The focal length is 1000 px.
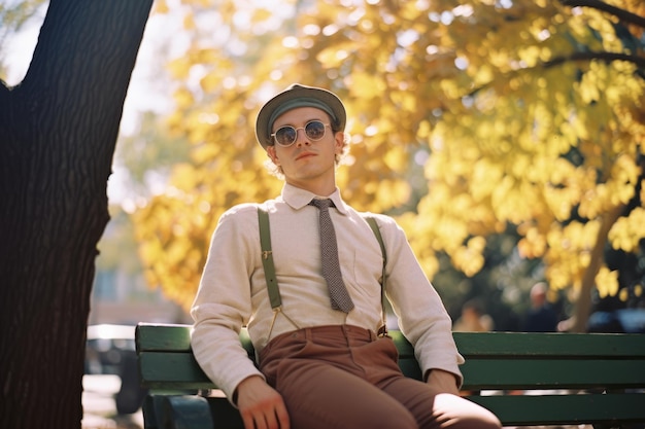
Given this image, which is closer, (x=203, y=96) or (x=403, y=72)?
(x=403, y=72)

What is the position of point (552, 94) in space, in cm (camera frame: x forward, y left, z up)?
(807, -187, 98)

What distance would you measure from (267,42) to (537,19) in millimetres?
12362

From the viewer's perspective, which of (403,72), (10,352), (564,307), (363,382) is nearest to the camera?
(363,382)

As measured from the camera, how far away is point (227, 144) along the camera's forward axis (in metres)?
10.1

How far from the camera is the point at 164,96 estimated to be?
96.6ft

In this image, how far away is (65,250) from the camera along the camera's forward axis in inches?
177

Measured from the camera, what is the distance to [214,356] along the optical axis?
3.51 meters

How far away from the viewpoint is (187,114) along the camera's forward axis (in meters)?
12.7

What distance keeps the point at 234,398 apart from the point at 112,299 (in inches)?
2918

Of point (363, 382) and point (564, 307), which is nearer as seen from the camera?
point (363, 382)

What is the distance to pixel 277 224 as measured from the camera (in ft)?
12.6

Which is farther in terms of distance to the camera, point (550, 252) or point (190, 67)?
point (550, 252)

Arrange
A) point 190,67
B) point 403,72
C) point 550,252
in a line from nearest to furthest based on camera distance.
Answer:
point 403,72
point 190,67
point 550,252

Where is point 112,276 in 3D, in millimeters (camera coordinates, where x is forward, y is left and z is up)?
(75688, 15949, -4702)

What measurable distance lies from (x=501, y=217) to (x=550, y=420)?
597 centimetres

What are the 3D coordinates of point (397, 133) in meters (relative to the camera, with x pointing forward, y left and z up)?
(8.25, -0.62, 0.67)

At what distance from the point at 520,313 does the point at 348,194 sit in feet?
79.5

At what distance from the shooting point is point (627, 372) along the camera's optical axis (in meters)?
4.86

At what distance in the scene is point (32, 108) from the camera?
4.58 meters

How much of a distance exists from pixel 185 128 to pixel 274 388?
736 cm

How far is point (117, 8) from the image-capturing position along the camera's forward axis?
15.4 ft

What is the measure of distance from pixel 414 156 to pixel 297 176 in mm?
25700
